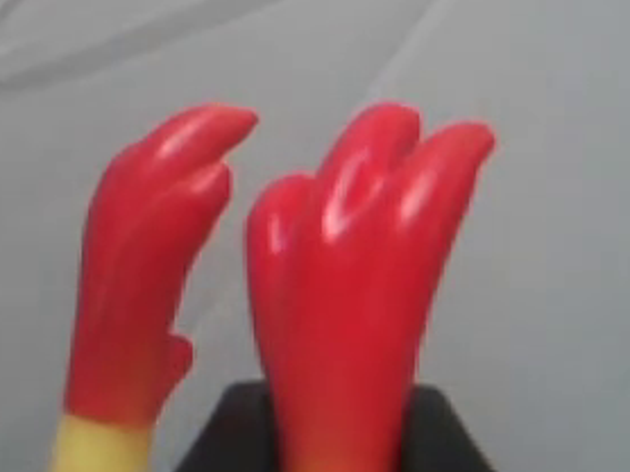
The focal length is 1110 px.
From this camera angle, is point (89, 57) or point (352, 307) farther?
point (89, 57)

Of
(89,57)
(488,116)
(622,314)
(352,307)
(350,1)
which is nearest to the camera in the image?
(352,307)

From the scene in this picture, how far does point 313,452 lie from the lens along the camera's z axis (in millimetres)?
106

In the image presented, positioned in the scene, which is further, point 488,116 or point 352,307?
point 488,116

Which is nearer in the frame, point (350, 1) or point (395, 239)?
point (395, 239)

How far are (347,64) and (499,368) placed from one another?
0.188 meters

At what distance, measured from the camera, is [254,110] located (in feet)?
1.357

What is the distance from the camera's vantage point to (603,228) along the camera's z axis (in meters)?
0.525

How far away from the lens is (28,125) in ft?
1.247

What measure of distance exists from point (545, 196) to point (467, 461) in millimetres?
413

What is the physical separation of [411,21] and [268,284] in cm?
32.5

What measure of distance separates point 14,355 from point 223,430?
33.9 cm

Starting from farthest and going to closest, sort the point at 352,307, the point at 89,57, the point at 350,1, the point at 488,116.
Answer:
the point at 488,116
the point at 350,1
the point at 89,57
the point at 352,307

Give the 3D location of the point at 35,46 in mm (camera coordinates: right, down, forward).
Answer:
(-92, -62, 366)

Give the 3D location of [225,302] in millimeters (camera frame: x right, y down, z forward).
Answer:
(-36, 27, 453)

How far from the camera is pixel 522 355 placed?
1.770 feet

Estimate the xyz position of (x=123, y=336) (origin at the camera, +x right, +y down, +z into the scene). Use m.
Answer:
(-0.022, 0.011, 0.129)

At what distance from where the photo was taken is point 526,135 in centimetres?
48.0

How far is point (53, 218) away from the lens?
403 mm

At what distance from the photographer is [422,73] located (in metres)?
0.440

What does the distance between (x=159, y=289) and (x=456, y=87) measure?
0.338 meters

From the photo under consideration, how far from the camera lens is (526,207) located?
1.635 feet
